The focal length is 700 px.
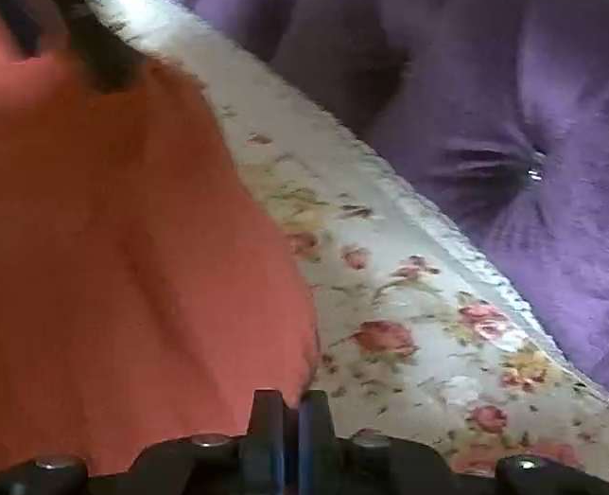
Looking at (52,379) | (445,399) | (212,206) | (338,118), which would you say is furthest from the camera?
(338,118)

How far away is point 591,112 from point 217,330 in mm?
186

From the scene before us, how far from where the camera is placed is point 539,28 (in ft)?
1.003

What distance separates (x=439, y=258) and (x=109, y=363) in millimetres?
161

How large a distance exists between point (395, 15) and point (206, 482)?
1.048ft

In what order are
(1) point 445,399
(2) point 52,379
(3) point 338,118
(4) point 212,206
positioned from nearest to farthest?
1. (2) point 52,379
2. (1) point 445,399
3. (4) point 212,206
4. (3) point 338,118

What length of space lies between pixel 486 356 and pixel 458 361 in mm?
16

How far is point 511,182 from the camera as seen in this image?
32.5cm

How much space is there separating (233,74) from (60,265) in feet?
0.624

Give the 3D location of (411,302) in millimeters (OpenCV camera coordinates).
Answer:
(46, 24, 303)

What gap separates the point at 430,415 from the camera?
0.260m

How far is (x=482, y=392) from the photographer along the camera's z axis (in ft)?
0.906

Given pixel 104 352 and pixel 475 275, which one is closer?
pixel 104 352

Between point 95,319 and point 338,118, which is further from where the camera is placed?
point 338,118

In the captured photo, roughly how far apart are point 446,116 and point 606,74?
0.288 feet

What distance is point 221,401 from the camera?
24.1 cm

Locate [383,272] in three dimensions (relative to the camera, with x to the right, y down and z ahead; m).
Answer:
(0.035, 0.011, 0.313)

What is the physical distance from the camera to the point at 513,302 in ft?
1.055

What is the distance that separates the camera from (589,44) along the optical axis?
29.1cm

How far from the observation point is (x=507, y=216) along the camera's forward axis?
327mm

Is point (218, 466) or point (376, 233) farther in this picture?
point (376, 233)

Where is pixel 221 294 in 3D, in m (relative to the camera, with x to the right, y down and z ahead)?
(-0.032, 0.019, 0.276)

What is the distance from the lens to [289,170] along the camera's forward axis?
349 mm
